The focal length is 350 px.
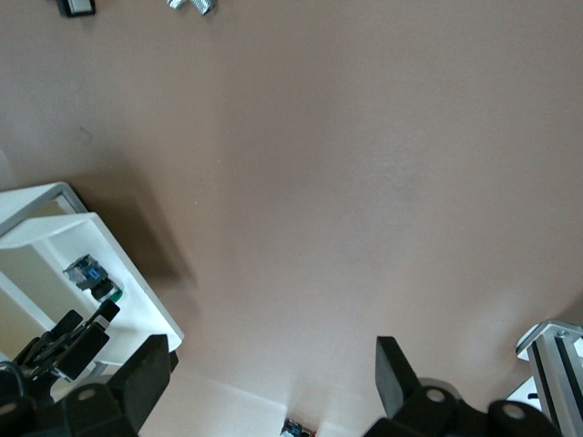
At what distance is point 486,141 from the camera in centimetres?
33.6

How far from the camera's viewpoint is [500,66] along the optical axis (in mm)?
297

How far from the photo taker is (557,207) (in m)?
0.353

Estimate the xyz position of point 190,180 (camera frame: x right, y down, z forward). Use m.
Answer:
(-0.139, -0.056, 0.474)

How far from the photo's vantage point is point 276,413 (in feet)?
2.711

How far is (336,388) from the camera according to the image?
678 mm

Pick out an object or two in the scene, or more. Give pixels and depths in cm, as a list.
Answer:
- drawer [137, 283]: 49.0 cm

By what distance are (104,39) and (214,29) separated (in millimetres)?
138

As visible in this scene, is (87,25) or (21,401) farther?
(87,25)

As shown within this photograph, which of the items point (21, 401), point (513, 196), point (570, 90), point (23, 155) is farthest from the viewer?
point (23, 155)

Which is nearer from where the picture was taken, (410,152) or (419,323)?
(410,152)

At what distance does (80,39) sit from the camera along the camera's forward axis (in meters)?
0.397

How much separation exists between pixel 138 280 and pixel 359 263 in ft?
0.993

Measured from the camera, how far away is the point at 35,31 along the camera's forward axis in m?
0.408

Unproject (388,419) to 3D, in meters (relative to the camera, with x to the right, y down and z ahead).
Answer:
(0.024, 0.050, 0.088)

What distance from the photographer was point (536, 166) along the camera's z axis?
336mm

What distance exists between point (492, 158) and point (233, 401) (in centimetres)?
79.0

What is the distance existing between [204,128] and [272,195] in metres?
0.115
